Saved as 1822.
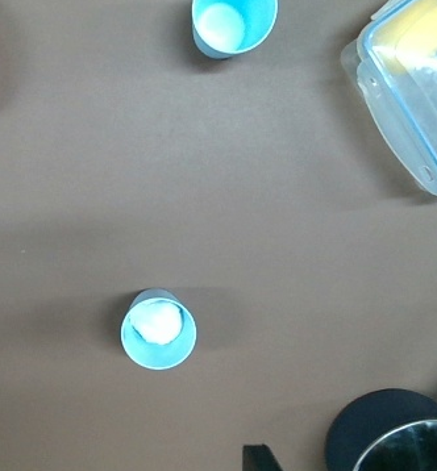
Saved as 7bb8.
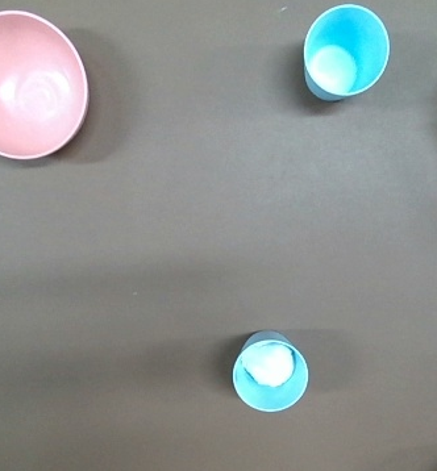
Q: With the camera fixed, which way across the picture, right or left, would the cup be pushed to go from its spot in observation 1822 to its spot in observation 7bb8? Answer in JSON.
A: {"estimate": "right"}
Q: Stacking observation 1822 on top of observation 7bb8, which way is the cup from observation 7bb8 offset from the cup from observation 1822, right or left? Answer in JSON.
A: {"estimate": "right"}
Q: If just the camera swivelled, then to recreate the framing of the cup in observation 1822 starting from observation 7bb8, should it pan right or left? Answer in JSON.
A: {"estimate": "right"}
